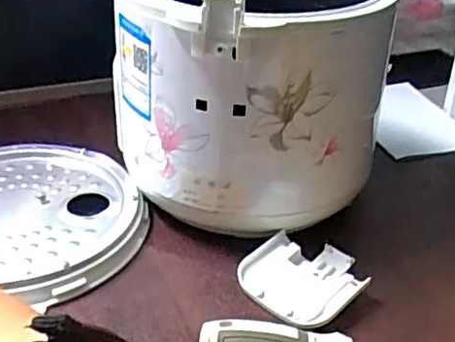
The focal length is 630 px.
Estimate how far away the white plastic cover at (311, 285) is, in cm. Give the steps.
Endpoints: (265, 241), (338, 314)
Actual size ≈ 7.1 cm
Apparent size = √((338 − 265)² + (314 − 241)²) = 103 px
Depth = focal length × actual size ÷ apparent size = 630 × 7.1 ÷ 103 = 43.4 cm
